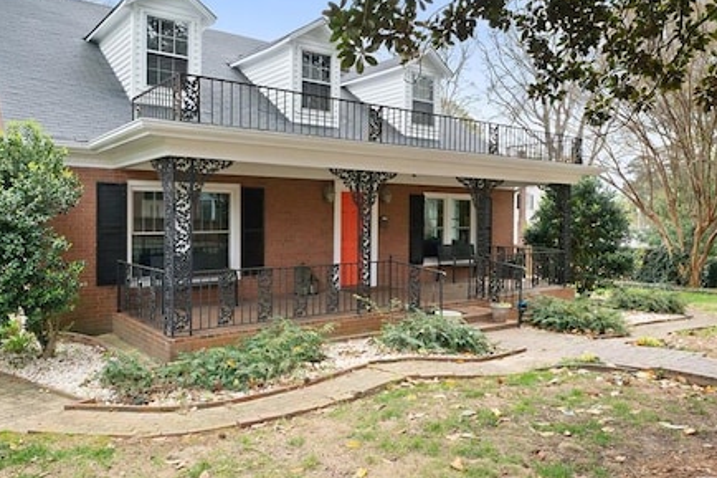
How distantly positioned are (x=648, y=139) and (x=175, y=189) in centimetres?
1746

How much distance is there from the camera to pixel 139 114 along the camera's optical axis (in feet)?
31.0

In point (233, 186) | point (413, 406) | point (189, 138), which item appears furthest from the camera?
point (233, 186)

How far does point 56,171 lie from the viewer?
758cm

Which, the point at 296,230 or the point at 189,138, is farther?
the point at 296,230

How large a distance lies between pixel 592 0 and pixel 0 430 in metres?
7.23

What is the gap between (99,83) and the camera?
10.7 metres

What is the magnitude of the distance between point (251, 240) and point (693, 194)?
1626 cm

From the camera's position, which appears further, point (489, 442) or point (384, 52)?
point (384, 52)

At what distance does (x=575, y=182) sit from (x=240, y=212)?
28.7 feet

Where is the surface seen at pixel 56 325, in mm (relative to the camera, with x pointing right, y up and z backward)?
(-4577, -1296, -7902)

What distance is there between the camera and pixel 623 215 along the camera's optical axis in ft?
49.8

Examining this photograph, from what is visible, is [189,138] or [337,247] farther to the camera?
[337,247]

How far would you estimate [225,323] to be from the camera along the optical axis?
8.12 meters

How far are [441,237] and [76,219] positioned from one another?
29.5ft

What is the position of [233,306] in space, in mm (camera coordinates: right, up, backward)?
(-1951, -1046, -8215)

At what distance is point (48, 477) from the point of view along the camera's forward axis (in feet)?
13.4

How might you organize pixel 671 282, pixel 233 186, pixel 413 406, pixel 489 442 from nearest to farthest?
pixel 489 442
pixel 413 406
pixel 233 186
pixel 671 282

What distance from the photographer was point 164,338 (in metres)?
7.47

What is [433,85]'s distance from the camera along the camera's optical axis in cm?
1442

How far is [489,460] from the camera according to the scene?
418 centimetres

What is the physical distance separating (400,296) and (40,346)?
21.6ft

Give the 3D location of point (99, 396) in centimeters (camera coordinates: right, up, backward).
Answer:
(-302, -182, -612)
